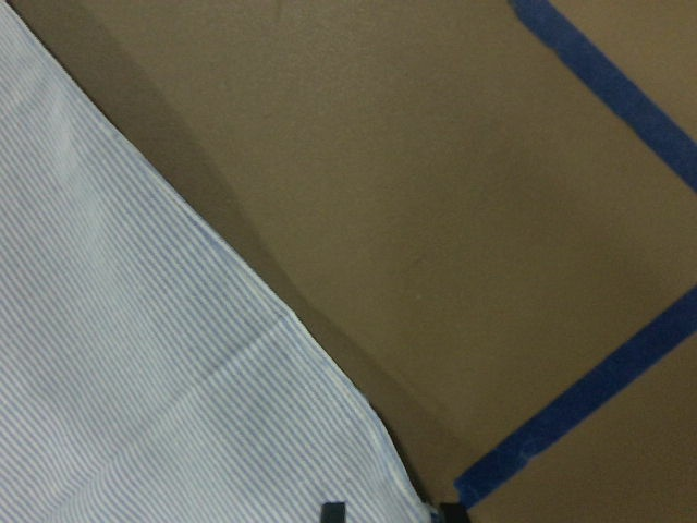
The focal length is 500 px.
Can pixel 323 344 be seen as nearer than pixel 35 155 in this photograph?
Yes

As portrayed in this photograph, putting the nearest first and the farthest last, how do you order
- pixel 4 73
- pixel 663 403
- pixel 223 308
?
pixel 663 403
pixel 223 308
pixel 4 73

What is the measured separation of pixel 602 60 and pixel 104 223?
179mm

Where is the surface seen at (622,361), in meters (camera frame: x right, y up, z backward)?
(0.082, -0.031, -0.151)

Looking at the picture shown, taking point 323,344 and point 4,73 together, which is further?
point 4,73

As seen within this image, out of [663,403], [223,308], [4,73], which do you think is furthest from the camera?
[4,73]

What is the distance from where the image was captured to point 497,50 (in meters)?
0.161

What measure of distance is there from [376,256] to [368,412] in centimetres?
5.1

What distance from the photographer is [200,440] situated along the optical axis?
17.4 centimetres

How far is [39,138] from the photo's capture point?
19.4 centimetres

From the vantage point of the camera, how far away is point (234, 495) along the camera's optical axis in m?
0.171

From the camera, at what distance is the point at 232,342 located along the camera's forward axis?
0.574 ft

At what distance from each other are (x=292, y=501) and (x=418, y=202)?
108 millimetres

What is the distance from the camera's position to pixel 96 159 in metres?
0.187

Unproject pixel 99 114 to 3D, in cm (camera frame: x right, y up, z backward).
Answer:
(-9.3, 5.4, -18.7)

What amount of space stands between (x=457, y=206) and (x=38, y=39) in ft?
0.573

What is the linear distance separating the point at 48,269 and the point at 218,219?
2.85 inches

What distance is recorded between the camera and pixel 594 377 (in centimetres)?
15.3

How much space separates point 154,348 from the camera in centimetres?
18.1

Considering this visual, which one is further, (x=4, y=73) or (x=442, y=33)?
(x=4, y=73)

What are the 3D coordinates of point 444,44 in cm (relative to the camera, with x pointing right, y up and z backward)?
(3.1, 7.0, -16.4)

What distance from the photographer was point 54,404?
0.626 feet

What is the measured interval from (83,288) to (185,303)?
44 millimetres
